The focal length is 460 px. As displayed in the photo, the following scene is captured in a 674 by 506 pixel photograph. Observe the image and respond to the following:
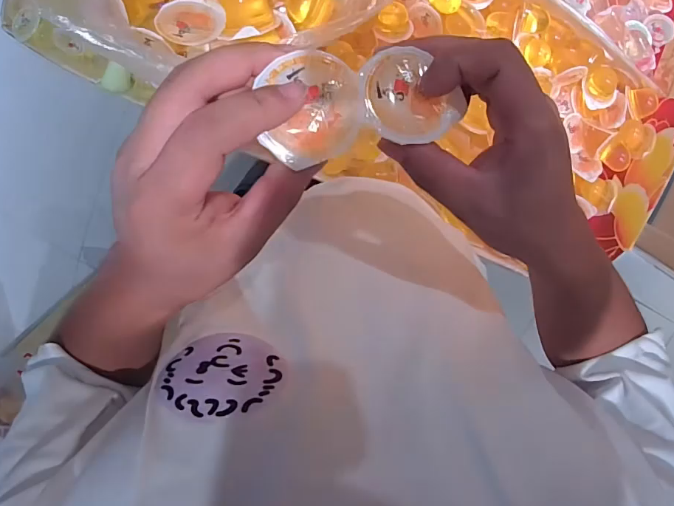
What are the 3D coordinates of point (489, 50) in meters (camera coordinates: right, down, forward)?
(0.067, -0.085, 0.175)

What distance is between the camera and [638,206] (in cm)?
42.5

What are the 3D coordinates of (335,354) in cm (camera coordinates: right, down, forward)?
(-0.1, 6.0, 26.5)

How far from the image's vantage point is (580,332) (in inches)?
11.97

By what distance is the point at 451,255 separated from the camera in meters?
0.351

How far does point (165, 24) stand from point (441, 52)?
0.192m

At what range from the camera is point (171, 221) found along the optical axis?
16.4cm

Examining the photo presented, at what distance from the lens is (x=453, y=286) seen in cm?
32.9

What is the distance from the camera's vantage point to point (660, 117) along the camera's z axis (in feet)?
1.385

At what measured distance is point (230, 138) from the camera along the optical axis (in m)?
0.155

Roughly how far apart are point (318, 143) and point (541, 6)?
1.362 ft

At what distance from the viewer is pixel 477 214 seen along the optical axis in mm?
217

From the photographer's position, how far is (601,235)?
1.511 feet

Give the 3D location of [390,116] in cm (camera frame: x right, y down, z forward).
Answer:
(2.5, -6.1, 20.0)
